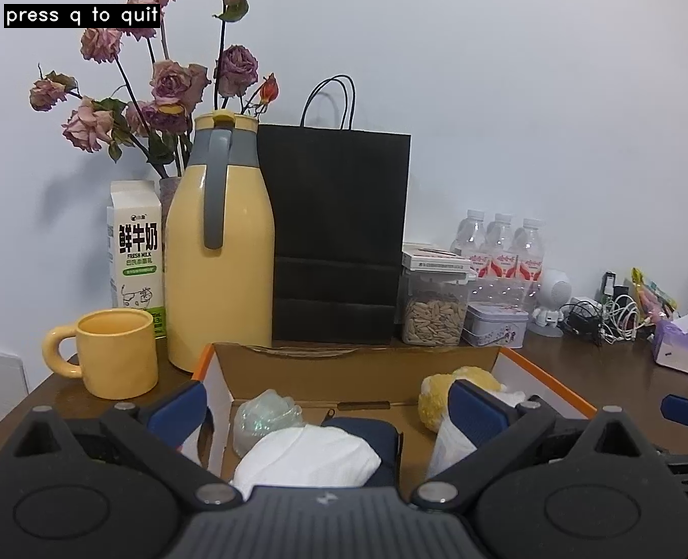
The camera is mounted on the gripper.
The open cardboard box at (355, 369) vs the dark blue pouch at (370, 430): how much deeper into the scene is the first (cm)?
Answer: 8.7 centimeters
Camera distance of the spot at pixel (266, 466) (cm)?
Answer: 23.0 centimeters
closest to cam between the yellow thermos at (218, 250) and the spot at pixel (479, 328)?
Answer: the yellow thermos at (218, 250)
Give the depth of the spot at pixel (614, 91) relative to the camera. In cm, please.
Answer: 67.0 centimeters
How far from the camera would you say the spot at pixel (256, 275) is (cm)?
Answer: 43.5 centimeters
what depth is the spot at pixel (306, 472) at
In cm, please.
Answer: 22.6 centimeters
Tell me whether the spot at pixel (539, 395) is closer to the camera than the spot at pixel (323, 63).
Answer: yes
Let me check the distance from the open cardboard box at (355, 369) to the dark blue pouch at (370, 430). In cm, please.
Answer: 9.3 centimeters
